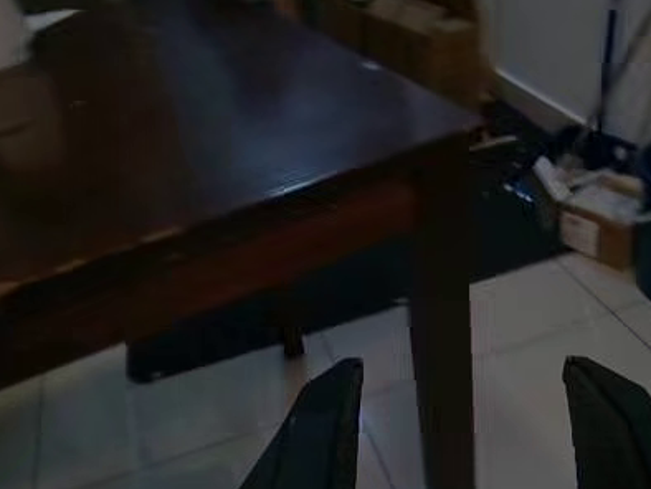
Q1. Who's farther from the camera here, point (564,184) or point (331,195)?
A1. point (564,184)

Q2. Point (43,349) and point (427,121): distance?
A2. 29.1 centimeters

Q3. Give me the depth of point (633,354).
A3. 115.6 centimeters

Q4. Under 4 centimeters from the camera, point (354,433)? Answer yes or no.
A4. no

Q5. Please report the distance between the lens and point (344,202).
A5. 44.2 centimeters

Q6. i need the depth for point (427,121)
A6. 48.1 centimeters

